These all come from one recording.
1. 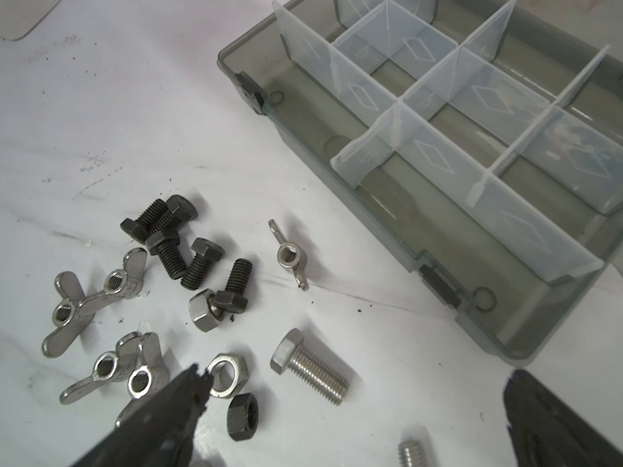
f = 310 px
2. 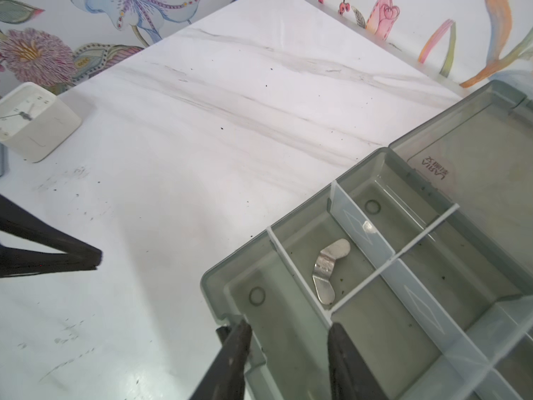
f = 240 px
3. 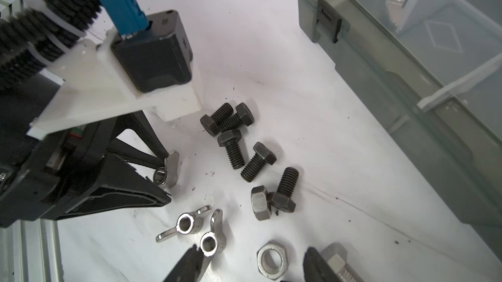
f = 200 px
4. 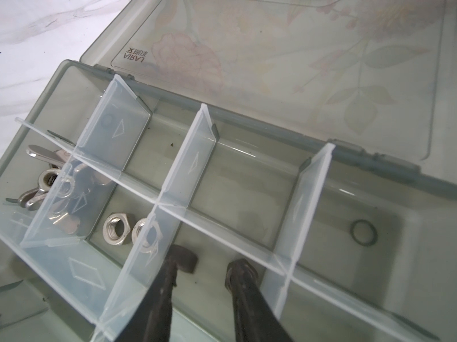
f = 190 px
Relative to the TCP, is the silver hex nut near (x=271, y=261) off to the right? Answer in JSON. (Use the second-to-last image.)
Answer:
{"answer": true}
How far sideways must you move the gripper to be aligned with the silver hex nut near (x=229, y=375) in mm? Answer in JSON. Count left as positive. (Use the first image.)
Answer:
{"left_mm": 81}
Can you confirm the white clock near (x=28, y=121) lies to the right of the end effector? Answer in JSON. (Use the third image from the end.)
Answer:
{"answer": false}
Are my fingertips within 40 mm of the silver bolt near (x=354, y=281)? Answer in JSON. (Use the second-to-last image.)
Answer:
{"answer": false}
